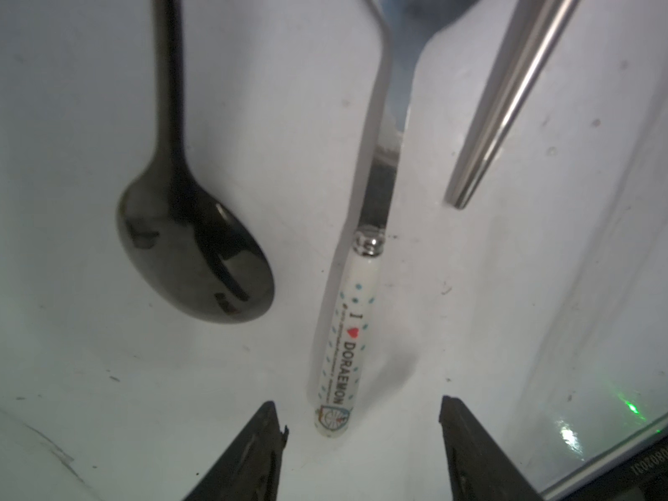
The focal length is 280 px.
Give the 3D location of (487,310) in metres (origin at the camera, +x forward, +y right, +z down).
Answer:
(0.091, 0.052, 0.019)

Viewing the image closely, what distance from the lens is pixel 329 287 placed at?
8.8 centimetres

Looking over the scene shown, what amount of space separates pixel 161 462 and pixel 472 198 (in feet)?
0.585

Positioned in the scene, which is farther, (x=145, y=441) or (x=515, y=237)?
(x=145, y=441)

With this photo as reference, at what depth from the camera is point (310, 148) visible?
0.221 feet

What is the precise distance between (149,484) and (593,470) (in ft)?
0.803

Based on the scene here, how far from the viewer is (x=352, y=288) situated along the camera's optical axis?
0.081m

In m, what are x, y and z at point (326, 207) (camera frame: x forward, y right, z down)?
(0.075, -0.001, -0.011)

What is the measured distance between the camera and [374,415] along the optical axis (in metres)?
0.123

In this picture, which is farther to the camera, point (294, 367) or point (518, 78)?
point (294, 367)

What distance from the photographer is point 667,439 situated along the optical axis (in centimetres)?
12.8

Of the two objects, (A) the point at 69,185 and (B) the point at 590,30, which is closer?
(B) the point at 590,30

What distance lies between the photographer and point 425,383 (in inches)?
4.36

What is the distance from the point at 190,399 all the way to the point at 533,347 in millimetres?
135

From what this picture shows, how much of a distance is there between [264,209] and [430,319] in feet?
0.207

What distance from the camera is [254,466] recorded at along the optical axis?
0.240 feet

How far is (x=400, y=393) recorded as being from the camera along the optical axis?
0.376 ft

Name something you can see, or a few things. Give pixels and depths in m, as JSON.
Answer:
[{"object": "black spoon", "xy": [196, 269], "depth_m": 0.086}, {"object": "white printed handle", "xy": [341, 347], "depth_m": 0.089}]
